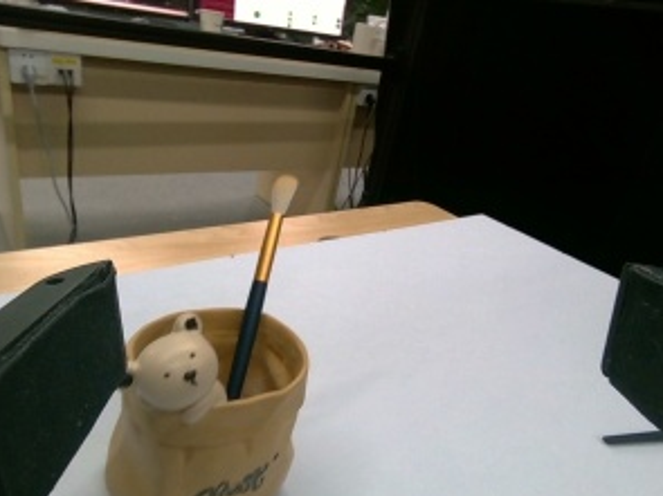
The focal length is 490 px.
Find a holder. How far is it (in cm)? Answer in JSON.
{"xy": [207, 432], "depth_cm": 18.0}
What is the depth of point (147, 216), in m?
2.084
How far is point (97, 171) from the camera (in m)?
1.510
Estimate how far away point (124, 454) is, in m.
0.199
